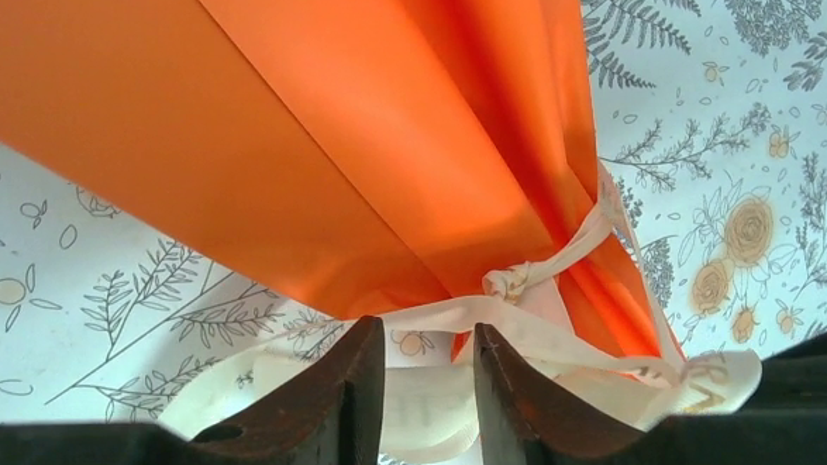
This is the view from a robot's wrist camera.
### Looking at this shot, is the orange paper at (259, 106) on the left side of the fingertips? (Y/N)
Y

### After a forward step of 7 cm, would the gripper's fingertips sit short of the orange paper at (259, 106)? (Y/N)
N

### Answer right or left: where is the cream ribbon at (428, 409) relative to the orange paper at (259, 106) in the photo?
right

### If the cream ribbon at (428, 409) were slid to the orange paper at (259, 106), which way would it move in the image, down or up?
up

